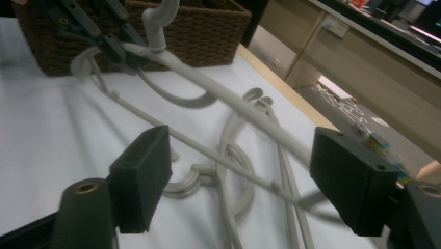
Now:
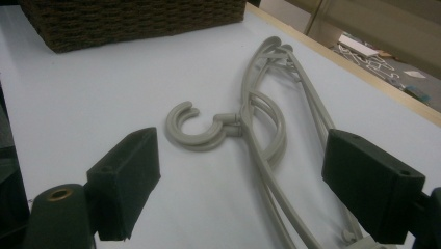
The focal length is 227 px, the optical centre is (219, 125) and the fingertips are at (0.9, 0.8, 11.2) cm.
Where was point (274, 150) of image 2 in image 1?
[241, 207]
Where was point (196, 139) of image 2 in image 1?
[173, 187]
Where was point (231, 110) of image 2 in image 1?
[208, 162]
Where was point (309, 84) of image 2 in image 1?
[282, 137]
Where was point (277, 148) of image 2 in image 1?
[244, 205]
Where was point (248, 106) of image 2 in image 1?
[224, 156]
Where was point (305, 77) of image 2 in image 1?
[279, 130]
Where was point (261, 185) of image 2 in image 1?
[225, 239]
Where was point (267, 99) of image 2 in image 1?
[242, 152]
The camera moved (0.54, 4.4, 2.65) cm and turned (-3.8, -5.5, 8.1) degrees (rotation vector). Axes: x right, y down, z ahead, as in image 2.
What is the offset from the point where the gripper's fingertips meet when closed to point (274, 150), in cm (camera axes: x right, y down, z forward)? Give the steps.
Match in image 1: (241, 207)
Lens distortion: small
With the camera's turn undone = (241, 207) rotated by (3.8, 5.5, -8.1) degrees = (273, 186)
Disparity in y = 186 - 150 = 36 px
Pixels from centre = 186 - 125 = 61 px
Depth = (focal length × move down - pixels from centre × move ahead) / disparity = (227 × 4.4 - 61 × 2.65) / 36 = (998.8 - 161.65) / 36 = 837.15 / 36 = 23.3 cm
Right of the camera = (x - centre x) × depth / focal length = (274 - 219) × 23.3 / 227 = 5.6 cm
Down from the camera = (y - centre y) × depth / focal length = (150 - 125) × 23.3 / 227 = 2.6 cm
From the fingertips = (right, down, depth) - fingertips = (5.6, 2.6, 23.3) - (0.9, 0.8, 11.2) = (4.7, 1.8, 12.1) cm
Between the fingers? no
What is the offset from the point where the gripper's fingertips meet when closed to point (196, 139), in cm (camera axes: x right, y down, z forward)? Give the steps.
Match in image 1: (173, 187)
Lens distortion: small
With the camera's turn undone = (173, 187) rotated by (3.8, 5.5, -8.1) degrees = (204, 175)
Disparity in y = 175 - 139 = 36 px
Pixels from centre = 175 - 125 = 50 px
Depth = (focal length × move down - pixels from centre × move ahead) / disparity = (227 × 4.4 - 50 × 2.65) / 36 = (998.8 - 132.5) / 36 = 866.3 / 36 = 24.1 cm
Right of the camera = (x - centre x) × depth / focal length = (196 - 219) × 24.1 / 227 = -2.4 cm
Down from the camera = (y - centre y) × depth / focal length = (139 - 125) × 24.1 / 227 = 1.5 cm
From the fingertips = (right, down, depth) - fingertips = (-2.4, 1.5, 24.1) - (0.9, 0.8, 11.2) = (-3.3, 0.7, 12.9) cm
Between the fingers? no
